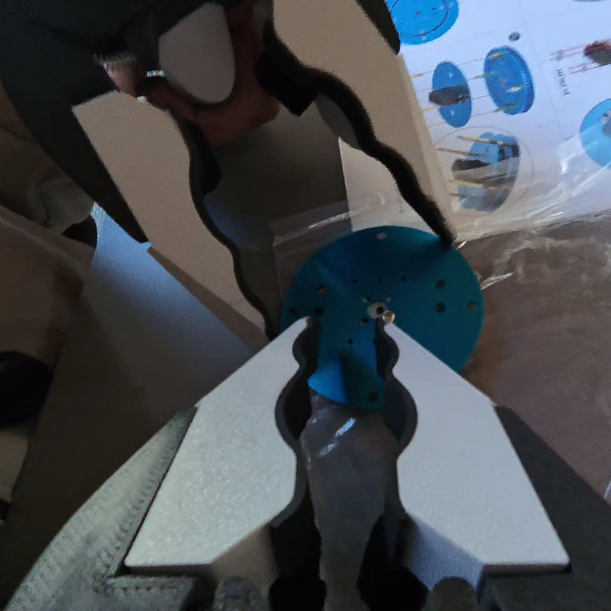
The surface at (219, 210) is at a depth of 0.212 m.
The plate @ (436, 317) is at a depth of 0.155 m.
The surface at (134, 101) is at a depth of 0.136 m.
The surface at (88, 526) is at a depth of 0.069 m.
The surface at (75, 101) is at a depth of 0.135 m.
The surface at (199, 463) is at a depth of 0.079 m.
